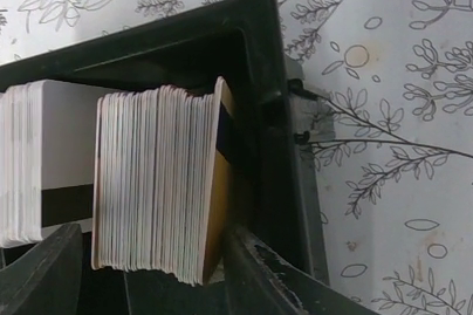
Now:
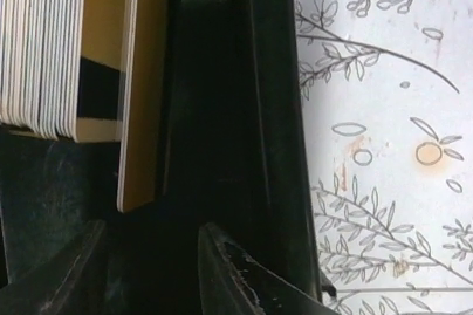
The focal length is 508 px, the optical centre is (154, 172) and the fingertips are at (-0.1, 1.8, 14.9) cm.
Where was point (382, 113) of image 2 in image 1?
[455, 210]
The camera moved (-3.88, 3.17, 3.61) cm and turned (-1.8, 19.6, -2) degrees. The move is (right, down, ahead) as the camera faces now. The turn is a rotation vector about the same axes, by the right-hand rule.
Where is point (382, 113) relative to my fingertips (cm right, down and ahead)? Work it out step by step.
Same point in image 1: (455, 210)
Lens distortion: small
Corrected for the turn = (455, 210) rotated by (1.8, -19.6, 2) degrees = (252, 197)
Shift in x = 252 − 382 = -130 px
Pixels from centre = 252 − 154 = 98 px
Depth = (focal length × move right − pixels from centre × move ahead) ÷ shift = (508 × (-3.88) − 98 × 3.61) ÷ (-130) = (-1971.04 − 353.78) ÷ (-130) = -2324.82 ÷ (-130) = 17.9 cm
Right of the camera = (x − centre x) × depth ÷ focal length = (382 − 154) × 17.9 ÷ 508 = 8.0 cm
Down from the camera = (y − centre y) × depth ÷ focal length = (113 − 172) × 17.9 ÷ 508 = -2.1 cm
From the fingertips = (right, down, depth) − fingertips = (8.0, -2.1, 17.9) − (-0.1, 1.8, 14.9) = (8.1, -3.9, 3.0) cm
Between the fingers? no
